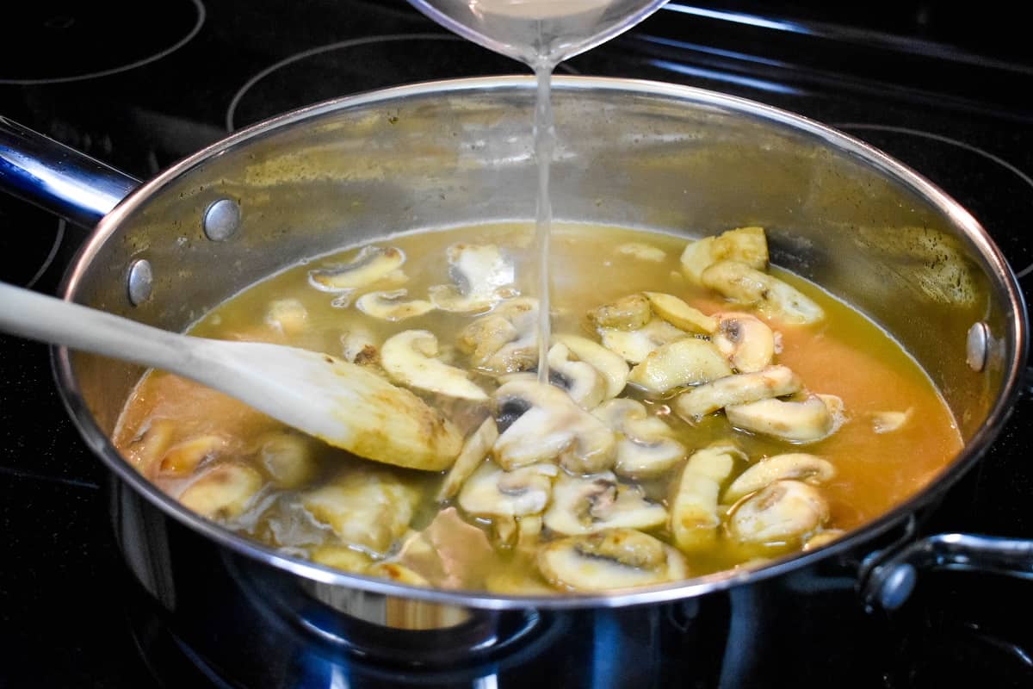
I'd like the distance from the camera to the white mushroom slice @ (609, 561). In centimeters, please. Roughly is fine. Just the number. 51
